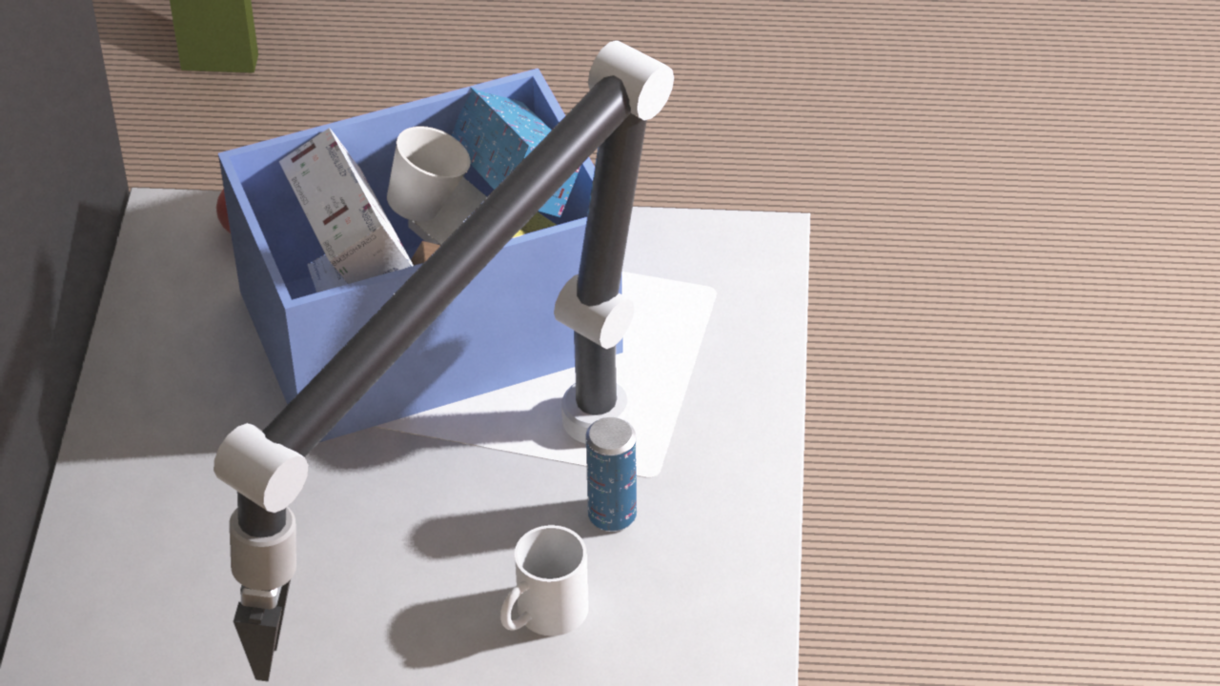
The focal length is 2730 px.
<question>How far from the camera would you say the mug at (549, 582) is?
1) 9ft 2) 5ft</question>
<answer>1</answer>
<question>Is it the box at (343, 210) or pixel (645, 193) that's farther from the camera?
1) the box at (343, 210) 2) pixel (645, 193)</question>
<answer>2</answer>
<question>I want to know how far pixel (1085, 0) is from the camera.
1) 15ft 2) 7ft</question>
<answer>1</answer>
